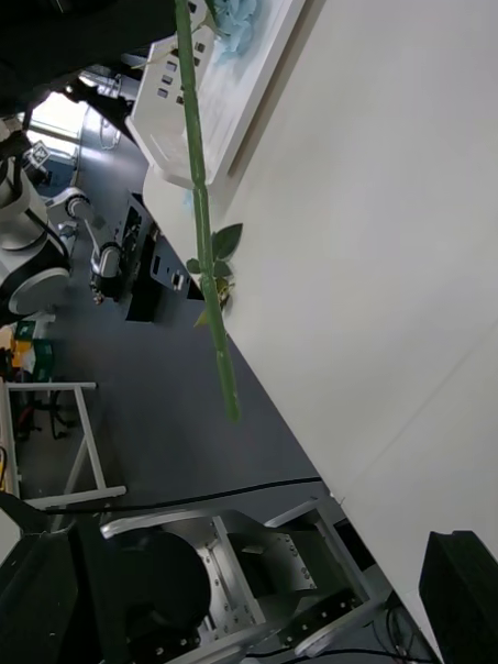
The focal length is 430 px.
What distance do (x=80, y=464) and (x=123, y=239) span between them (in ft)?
6.118

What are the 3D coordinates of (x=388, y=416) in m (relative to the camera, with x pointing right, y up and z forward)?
(0.153, -0.092, 0.476)

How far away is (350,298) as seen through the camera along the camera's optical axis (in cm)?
52.7

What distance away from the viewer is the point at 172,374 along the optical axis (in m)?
2.458

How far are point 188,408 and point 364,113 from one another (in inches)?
76.83

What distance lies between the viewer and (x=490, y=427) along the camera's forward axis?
39.0 centimetres

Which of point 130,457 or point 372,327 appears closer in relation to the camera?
point 372,327

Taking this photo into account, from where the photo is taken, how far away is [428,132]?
0.455m

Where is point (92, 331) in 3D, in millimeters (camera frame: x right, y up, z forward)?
(-1349, 5, 3701)

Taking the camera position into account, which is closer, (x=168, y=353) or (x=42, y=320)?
(x=168, y=353)

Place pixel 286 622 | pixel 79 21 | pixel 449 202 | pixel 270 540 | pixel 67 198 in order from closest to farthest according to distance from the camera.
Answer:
1. pixel 79 21
2. pixel 449 202
3. pixel 286 622
4. pixel 270 540
5. pixel 67 198

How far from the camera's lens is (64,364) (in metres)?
4.399

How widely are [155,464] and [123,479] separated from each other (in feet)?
1.788

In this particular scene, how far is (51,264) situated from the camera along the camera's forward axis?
0.473m

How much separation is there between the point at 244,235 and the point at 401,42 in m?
0.335

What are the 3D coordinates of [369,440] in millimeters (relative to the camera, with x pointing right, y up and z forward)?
(137, -123, 493)

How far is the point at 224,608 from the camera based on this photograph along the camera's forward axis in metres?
0.521

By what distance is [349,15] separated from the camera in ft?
1.811

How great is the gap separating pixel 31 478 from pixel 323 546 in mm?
5099

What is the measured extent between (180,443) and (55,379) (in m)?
2.898

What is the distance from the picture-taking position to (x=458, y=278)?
42.1cm

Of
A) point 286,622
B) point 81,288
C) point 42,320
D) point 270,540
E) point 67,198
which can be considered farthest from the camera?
point 42,320
